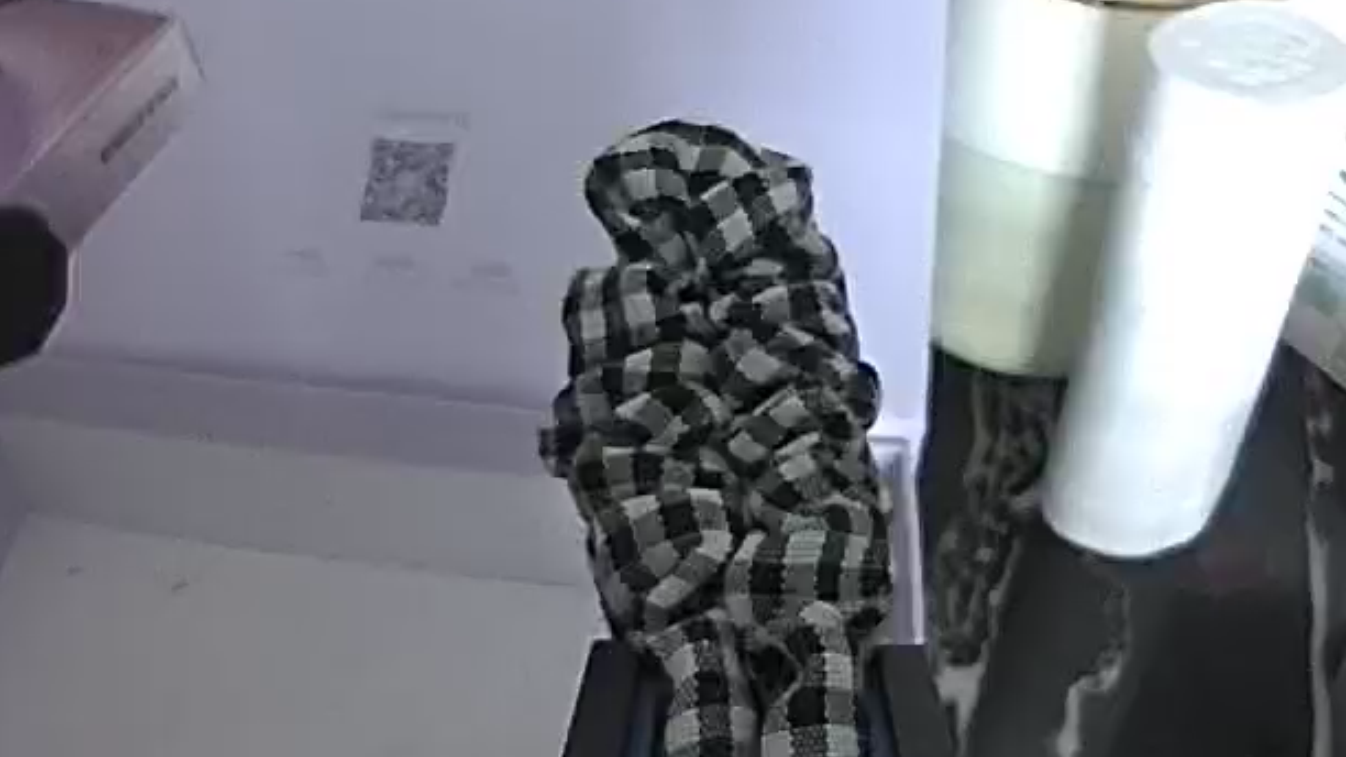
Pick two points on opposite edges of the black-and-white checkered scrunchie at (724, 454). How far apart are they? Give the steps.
Real span ≈ 2.5 cm
Opposite edges: (610, 627), (890, 600)
Apparent span = √((890 − 610)² + (627 − 600)²) = 281 px
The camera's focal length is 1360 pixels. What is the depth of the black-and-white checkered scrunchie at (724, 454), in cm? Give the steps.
Depth = focal length × real span / apparent span = 1360 × 2.5 / 281 = 12.1 cm
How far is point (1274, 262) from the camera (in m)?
0.27
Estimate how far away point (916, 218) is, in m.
0.28
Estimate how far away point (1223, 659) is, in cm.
30.2
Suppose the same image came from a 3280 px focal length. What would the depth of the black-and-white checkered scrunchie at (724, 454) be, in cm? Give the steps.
Depth = focal length × real span / apparent span = 3280 × 2.5 / 281 = 29.2 cm
